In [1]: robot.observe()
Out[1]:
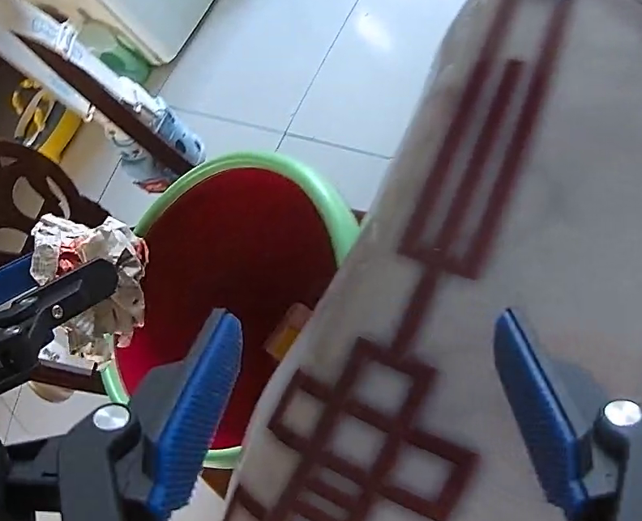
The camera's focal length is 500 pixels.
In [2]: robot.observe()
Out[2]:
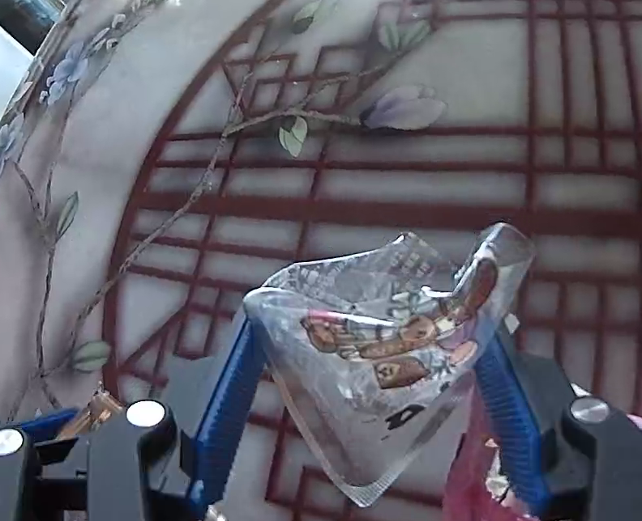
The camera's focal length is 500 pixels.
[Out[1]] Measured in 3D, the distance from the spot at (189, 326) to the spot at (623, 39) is 45.0 centimeters.
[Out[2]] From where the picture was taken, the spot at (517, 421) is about 8.0 centimeters away.
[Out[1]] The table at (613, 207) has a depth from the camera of 19.9 centimeters.
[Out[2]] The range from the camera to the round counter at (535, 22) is 19.0 centimeters.
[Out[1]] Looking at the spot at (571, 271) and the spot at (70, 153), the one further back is the spot at (70, 153).
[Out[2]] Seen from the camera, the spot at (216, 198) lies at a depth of 22.9 centimeters.
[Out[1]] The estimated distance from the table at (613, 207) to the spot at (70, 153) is 185.8 centimeters.
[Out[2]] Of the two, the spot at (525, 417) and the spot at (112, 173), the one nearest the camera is the spot at (525, 417).
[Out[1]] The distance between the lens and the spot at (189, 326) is 49.6 centimeters.
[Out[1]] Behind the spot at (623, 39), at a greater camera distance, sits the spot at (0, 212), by 26.9 centimeters.
